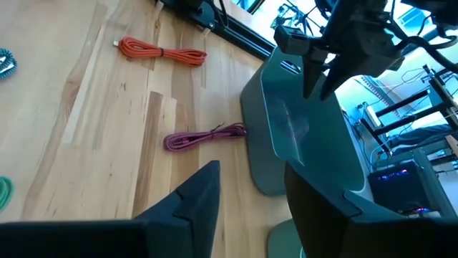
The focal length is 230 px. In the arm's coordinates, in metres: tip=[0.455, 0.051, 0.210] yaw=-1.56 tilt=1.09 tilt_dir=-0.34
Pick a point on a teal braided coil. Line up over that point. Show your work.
Teal braided coil: at (11, 60)
Spot straight below the gripper: (134, 239)
Gap right in the picture ≈ -0.174 m
Gap up in the picture ≈ 0.152 m
Picture right, in the arm's axes = (cos(yaw), sin(yaw)) = (cos(-1.56), sin(-1.56)) = (0.011, -1.000)
Picture up, in the arm's axes = (-sin(yaw), cos(yaw)) = (1.000, 0.011)
Move = gap right * picture right + gap up * picture up = -0.174 * (0.011, -1.000) + 0.152 * (1.000, 0.011) = (0.150, 0.176) m
Goal = tip + move = (0.455, 0.051) + (0.150, 0.176) = (0.605, 0.227) m
Length of the move = sqrt(0.150^2 + 0.176^2) = 0.231 m
Lined up to begin with (within 0.02 m)? 0.231 >= 0.02, so no
